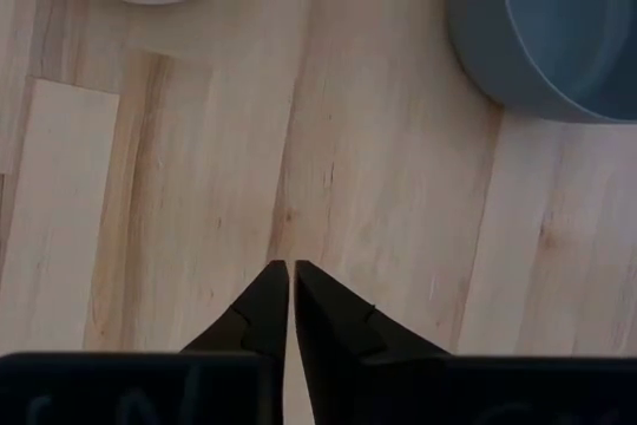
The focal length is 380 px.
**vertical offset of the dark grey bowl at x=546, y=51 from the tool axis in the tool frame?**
0.072 metres up.

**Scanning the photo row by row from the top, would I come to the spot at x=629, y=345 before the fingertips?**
No.

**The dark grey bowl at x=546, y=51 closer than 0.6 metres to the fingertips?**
Yes.

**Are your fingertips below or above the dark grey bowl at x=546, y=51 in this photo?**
Below.

